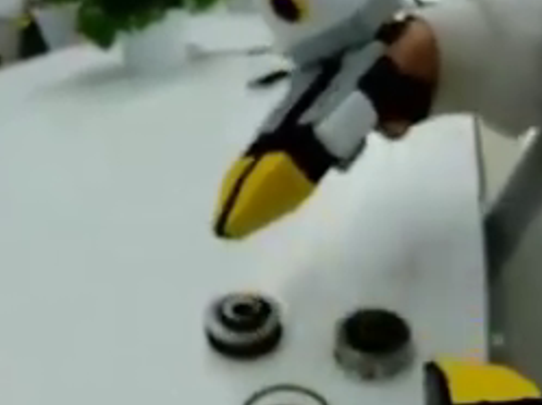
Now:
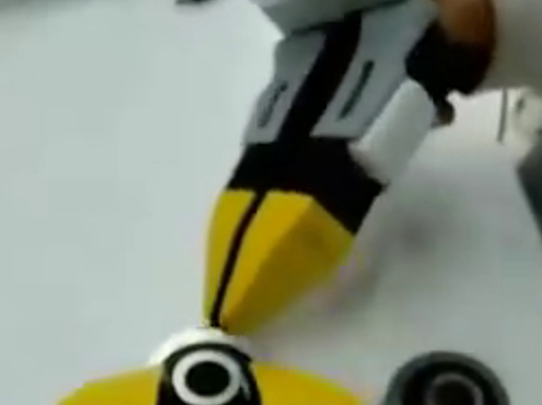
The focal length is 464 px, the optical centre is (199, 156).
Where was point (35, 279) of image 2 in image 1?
[148, 271]
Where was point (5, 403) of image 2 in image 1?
[129, 331]
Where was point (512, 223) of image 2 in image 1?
[466, 248]
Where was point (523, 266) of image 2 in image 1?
[464, 274]
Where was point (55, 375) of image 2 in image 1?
[159, 317]
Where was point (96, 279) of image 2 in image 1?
[186, 271]
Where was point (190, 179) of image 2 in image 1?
hidden
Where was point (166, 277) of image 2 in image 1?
[227, 271]
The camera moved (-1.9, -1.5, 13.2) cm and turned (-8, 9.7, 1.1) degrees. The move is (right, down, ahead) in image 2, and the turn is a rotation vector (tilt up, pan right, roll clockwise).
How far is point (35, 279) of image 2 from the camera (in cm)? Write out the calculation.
Same point in image 1: (148, 271)
Lens distortion: too large to triangulate
Depth by eye ≈ 18.3 cm
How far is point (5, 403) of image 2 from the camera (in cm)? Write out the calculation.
Same point in image 1: (129, 331)
Lens distortion: too large to triangulate
Depth by eye ≈ 13.0 cm
